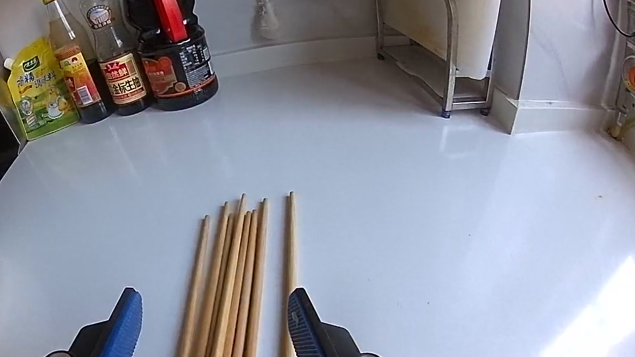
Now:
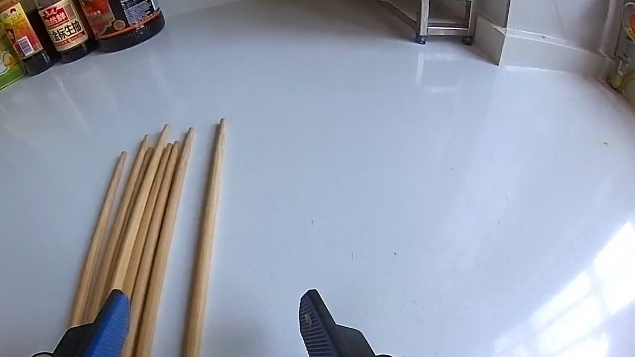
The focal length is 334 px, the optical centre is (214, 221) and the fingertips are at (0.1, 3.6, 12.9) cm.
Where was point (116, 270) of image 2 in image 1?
[219, 318]
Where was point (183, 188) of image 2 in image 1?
[267, 251]
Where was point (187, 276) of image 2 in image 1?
[277, 328]
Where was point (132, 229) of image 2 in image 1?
[229, 284]
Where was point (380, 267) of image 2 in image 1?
[413, 316]
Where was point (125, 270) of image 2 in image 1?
[227, 318]
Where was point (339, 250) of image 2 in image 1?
[385, 303]
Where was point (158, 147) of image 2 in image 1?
[240, 214]
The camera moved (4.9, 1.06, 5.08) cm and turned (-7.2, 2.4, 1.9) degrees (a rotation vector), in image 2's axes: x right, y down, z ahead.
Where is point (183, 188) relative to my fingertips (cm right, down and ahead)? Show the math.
Same point in image 1: (267, 251)
Lens distortion: small
Corrected for the turn = (267, 251) rotated by (7.2, -2.4, -1.9) degrees = (253, 207)
Disparity in x = 253 − 183 = 70 px
Pixels from centre = 253 − 214 = 39 px
Depth = (focal length × move right − pixels from centre × move ahead) / disparity = (334 × 4.9 − 39 × 5.08) / 70 = (1636.6 − 198.12) / 70 = 1438.48 / 70 = 20.5 cm
Right of the camera = (x − centre x) × depth / focal length = (183 − 214) × 20.5 / 334 = -1.9 cm
Down from the camera = (y − centre y) × depth / focal length = (188 − 221) × 20.5 / 334 = -2.0 cm
Offset = (right, down, depth) − fingertips = (-1.9, -2.0, 20.5) − (0.1, 3.6, 12.9) = (-2.0, -5.6, 7.6) cm
If I closed now, would that point be between the fingertips? no
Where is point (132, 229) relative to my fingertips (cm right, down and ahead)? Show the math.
Same point in image 1: (229, 284)
Lens distortion: small
Corrected for the turn = (229, 284) rotated by (7.2, -2.4, -1.9) degrees = (216, 241)
Disparity in x = 216 − 132 = 84 px
Pixels from centre = 216 − 214 = 2 px
Depth = (focal length × move right − pixels from centre × move ahead) / disparity = (334 × 4.9 − 2 × 5.08) / 84 = (1636.6 − 10.16) / 84 = 1626.44 / 84 = 19.4 cm
Right of the camera = (x − centre x) × depth / focal length = (132 − 214) × 19.4 / 334 = -4.8 cm
Down from the camera = (y − centre y) × depth / focal length = (229 − 221) × 19.4 / 334 = 0.5 cm
Offset = (right, down, depth) − fingertips = (-4.8, 0.5, 19.4) − (0.1, 3.6, 12.9) = (-4.9, -3.1, 6.5) cm
If I closed now, would that point be between the fingertips? no
